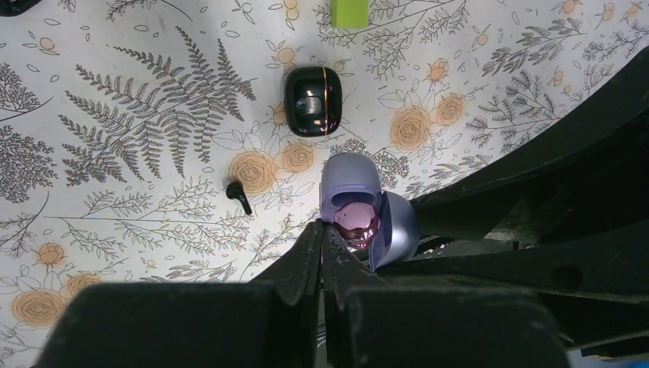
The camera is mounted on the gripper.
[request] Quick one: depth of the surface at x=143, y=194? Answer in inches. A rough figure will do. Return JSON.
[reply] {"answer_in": 10}
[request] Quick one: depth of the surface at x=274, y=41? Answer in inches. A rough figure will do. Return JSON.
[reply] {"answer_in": 10}
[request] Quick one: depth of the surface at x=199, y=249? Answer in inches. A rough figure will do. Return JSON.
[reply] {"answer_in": 12}
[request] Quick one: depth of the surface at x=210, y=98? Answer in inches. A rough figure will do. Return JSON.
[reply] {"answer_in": 10}
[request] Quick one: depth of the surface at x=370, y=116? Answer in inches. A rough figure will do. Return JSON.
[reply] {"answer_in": 11}
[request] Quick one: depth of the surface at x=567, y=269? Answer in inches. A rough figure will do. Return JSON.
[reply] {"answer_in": 4}
